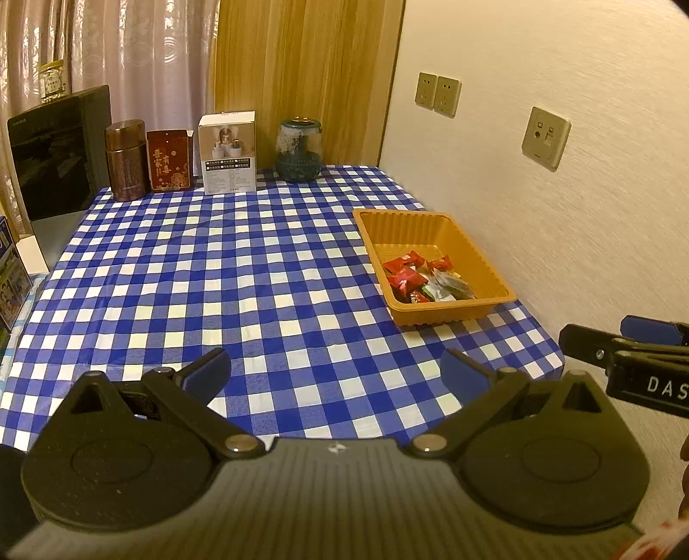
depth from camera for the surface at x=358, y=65 780 millimeters.
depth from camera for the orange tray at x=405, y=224 628 millimeters.
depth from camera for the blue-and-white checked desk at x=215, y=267 532 millimeters.
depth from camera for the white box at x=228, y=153 699 millimeters.
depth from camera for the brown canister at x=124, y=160 629 millimeters.
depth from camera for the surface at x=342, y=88 815 millimeters.
